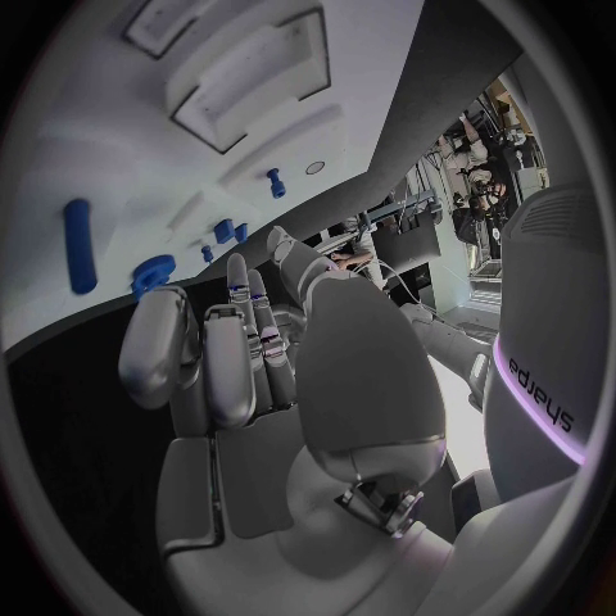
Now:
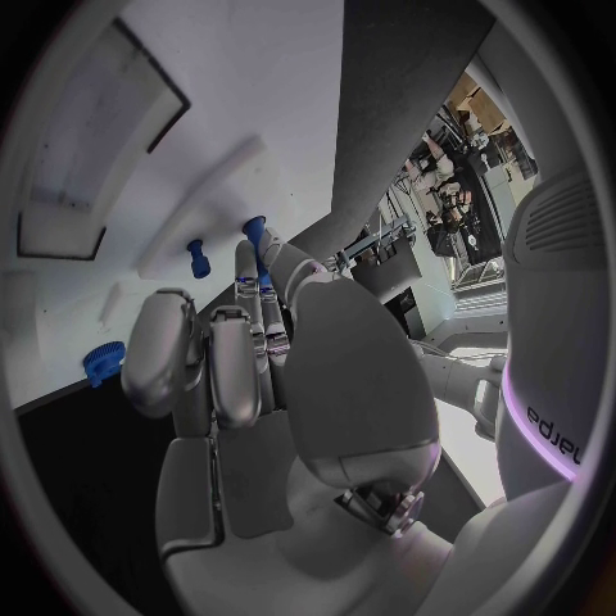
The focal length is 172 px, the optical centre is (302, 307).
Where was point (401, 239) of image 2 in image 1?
[425, 213]
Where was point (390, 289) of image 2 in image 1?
[408, 260]
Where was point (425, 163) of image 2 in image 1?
[459, 143]
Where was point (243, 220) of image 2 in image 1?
[310, 161]
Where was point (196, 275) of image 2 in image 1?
[275, 194]
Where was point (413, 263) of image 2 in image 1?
[434, 240]
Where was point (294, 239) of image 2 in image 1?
[333, 189]
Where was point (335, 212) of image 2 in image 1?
[370, 172]
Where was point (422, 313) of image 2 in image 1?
[436, 294]
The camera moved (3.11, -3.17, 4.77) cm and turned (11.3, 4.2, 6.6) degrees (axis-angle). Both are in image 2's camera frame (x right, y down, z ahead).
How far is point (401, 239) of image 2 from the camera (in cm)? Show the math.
Match in image 1: (425, 213)
Lens distortion: too large to triangulate
Depth ≈ 127.1 cm
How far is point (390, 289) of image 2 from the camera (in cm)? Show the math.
Match in image 1: (408, 260)
Lens distortion: too large to triangulate
Depth ≈ 129.2 cm
